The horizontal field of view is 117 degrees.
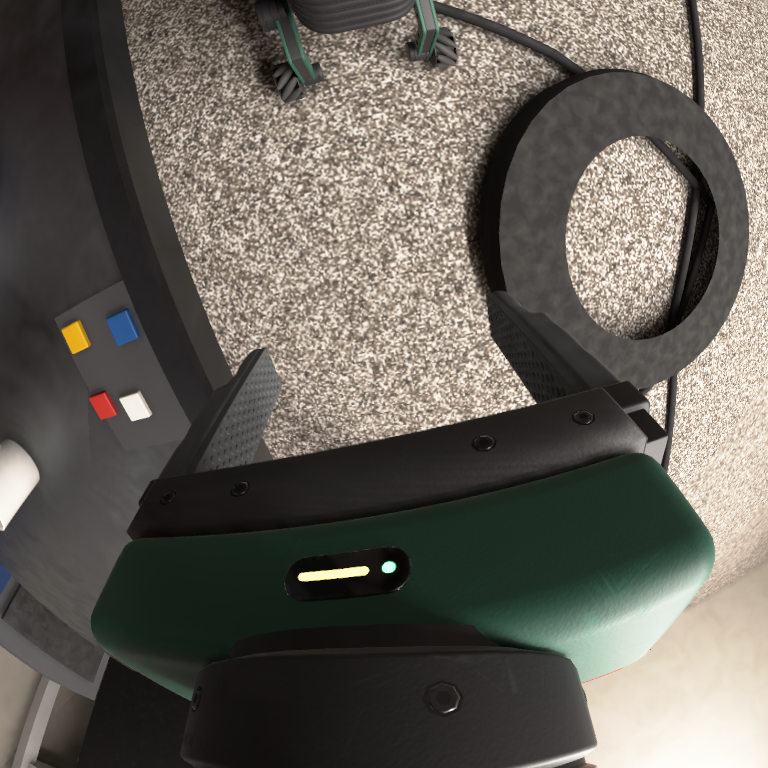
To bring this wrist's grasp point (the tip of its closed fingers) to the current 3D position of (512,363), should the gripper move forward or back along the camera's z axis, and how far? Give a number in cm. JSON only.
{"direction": "back", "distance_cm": 3.4}

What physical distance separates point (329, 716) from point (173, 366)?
0.299 meters

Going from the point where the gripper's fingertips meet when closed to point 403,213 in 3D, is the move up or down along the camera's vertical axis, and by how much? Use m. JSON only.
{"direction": "up", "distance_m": 0.462}

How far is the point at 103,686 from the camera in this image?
5.287 feet

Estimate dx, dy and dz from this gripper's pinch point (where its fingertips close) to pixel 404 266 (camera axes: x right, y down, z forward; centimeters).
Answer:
(6.3, -32.4, 88.7)

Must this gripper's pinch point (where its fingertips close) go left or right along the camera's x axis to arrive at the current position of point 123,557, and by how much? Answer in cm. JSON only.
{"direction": "left", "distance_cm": 5.1}

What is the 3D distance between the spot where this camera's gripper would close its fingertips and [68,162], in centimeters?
29.0

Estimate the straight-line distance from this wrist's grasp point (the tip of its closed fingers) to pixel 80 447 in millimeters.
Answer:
372

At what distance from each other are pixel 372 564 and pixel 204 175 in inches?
46.98

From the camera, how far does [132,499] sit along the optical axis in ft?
1.170

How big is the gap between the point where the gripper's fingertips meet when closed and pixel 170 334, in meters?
0.179

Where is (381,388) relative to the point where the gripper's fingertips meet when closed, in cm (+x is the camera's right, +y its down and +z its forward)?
(-0.6, 3.6, 108.6)

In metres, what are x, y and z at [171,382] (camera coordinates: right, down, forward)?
(-0.176, -0.001, 0.278)

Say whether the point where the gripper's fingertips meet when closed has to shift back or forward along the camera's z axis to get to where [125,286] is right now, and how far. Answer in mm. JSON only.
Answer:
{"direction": "forward", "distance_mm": 52}

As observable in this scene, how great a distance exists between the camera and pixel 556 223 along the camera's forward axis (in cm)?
88.3

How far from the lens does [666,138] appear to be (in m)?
0.727

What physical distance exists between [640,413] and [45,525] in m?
0.724

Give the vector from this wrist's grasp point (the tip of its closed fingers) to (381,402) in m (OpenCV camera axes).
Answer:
(-0.006, 0.085, 1.113)

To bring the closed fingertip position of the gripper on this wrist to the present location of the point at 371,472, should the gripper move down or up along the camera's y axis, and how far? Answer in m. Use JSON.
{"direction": "down", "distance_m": 0.038}

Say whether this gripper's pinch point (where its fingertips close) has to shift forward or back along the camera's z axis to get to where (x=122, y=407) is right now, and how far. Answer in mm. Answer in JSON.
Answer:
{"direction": "forward", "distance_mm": 107}
